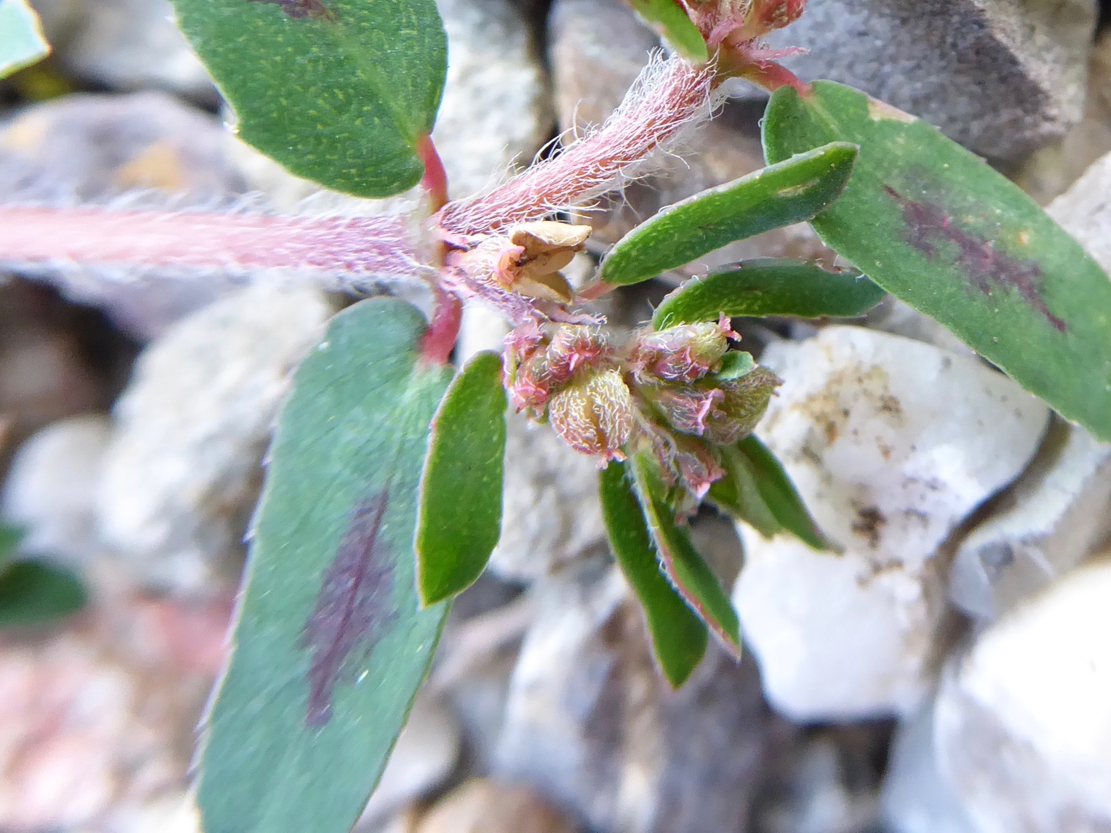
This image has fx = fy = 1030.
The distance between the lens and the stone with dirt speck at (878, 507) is 3.4 centimetres.
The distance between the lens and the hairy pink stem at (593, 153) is 2.6 centimetres.
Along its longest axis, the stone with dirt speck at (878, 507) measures 1.3 centimetres.
